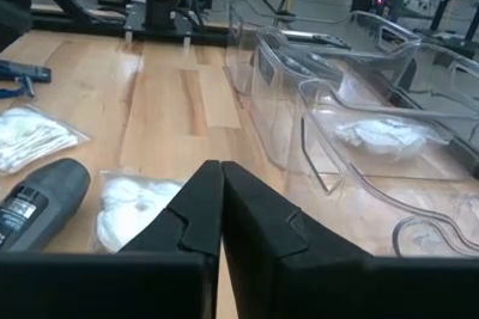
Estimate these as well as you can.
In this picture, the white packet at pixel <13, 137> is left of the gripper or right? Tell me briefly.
Left for the white packet at pixel <13, 137>.

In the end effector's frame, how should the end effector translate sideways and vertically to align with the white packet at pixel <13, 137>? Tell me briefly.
It's 0.173 m to the left and 0.094 m down.

